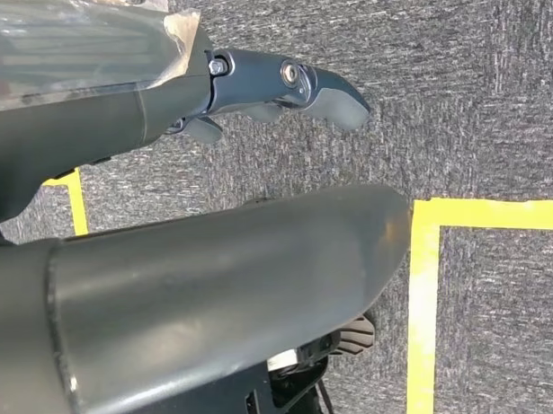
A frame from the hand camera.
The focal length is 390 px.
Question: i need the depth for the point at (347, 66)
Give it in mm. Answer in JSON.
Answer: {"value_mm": 627}

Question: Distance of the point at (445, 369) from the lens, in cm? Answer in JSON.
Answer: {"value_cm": 66.1}

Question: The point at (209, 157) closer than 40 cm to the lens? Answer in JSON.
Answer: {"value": false}

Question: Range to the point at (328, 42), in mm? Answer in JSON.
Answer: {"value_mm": 628}

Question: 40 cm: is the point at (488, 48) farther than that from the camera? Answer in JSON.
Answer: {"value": true}

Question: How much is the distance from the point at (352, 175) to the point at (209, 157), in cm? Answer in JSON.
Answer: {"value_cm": 26.1}

